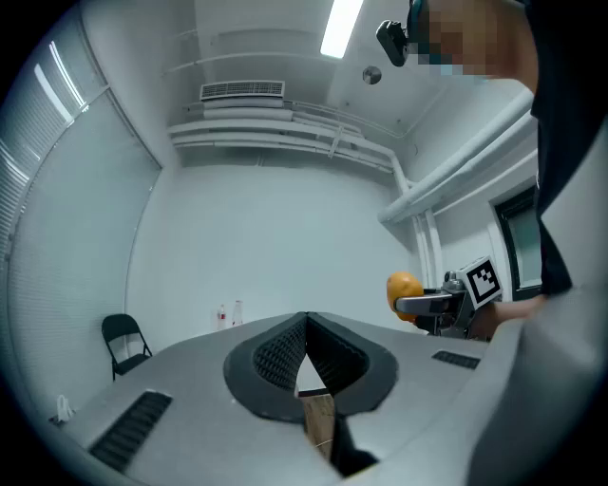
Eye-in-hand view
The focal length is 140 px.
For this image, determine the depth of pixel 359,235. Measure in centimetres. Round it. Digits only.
173
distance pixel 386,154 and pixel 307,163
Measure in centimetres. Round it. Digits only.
112
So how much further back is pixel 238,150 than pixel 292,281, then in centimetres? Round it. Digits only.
40
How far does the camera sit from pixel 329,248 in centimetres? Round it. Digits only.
160
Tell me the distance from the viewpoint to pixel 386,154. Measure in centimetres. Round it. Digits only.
163
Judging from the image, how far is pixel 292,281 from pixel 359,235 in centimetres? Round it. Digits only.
99
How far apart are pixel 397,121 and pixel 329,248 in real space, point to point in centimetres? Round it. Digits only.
219
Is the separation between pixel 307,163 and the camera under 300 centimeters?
Yes.
